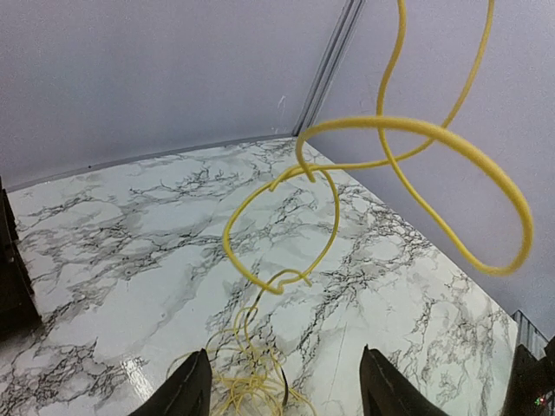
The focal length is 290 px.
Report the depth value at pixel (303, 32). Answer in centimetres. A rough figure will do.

56

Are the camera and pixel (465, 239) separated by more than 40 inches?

No.

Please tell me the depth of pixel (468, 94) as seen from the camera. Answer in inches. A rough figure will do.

19

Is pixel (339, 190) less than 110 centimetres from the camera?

Yes.

